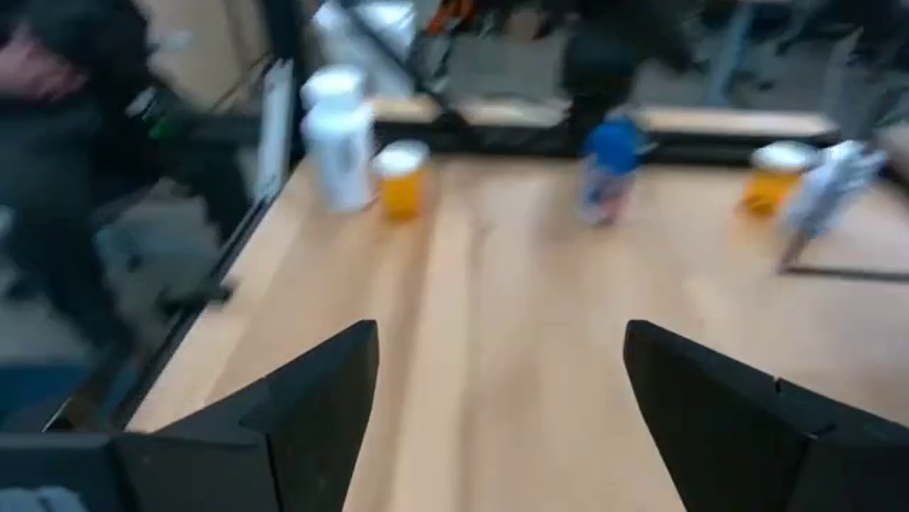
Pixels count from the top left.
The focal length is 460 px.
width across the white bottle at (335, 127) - 6 cm
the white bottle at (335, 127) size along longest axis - 14 cm
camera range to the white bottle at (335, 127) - 43 cm
